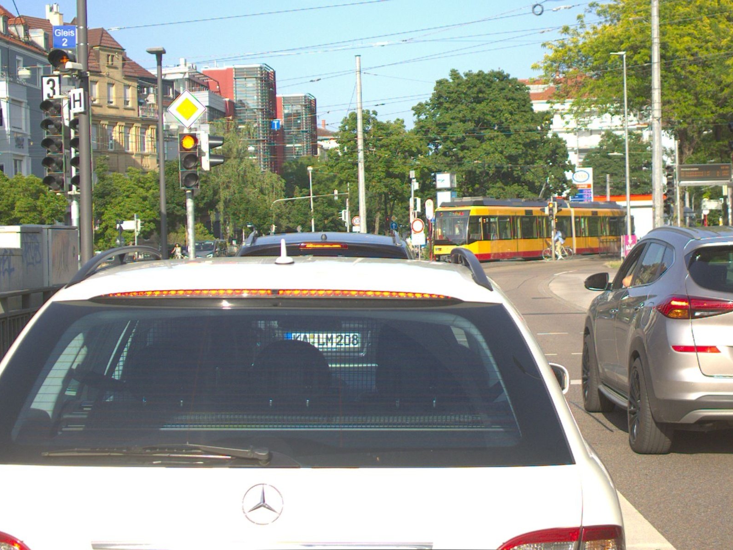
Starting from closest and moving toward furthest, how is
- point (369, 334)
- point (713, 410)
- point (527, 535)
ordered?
point (527, 535) < point (369, 334) < point (713, 410)

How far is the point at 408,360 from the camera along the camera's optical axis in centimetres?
359

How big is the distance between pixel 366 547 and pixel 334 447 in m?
0.38

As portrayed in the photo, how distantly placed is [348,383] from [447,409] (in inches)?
11.0

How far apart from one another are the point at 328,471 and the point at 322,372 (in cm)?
35

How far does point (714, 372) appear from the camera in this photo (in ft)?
34.2

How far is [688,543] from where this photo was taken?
8.10 meters

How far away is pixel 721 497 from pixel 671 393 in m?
1.21

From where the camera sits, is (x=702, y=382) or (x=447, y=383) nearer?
(x=447, y=383)

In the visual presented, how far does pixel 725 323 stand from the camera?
1042 centimetres

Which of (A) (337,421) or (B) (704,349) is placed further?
(B) (704,349)

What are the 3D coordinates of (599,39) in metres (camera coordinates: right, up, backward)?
(10.36, 10.38, -69.57)

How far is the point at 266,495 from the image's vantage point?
330 cm

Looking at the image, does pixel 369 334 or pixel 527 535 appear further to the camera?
pixel 369 334

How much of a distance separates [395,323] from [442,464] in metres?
0.47

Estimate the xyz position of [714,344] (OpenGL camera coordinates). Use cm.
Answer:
(232, -46, -1043)

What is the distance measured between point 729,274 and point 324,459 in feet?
24.9

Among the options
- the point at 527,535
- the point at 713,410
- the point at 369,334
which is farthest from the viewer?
the point at 713,410

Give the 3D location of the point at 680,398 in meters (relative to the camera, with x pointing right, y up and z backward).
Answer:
(2.11, -0.82, -10.52)

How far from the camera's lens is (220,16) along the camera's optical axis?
74.9 feet

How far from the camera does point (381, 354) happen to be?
364 cm

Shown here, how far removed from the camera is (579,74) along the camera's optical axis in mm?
71128

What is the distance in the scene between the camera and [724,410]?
10384 millimetres
